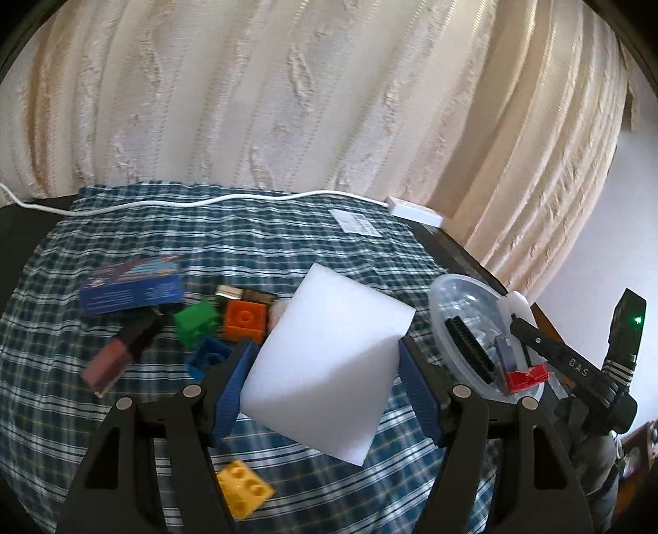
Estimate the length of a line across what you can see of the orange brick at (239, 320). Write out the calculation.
Real size ≈ 3.8 cm
Endpoints: (222, 318), (267, 324)
Size in pixels = √((267 − 222)² + (324 − 318)²) = 45 px
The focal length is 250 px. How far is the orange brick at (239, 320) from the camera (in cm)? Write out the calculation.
Distance from the camera = focal length × real size / size in pixels = 250 × 3.8 / 45 = 21.1 cm
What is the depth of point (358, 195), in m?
0.523
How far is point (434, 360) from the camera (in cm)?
25.3
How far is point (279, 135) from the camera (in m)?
0.376
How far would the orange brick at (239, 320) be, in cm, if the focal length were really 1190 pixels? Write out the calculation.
Distance from the camera = focal length × real size / size in pixels = 1190 × 3.8 / 45 = 100.5 cm
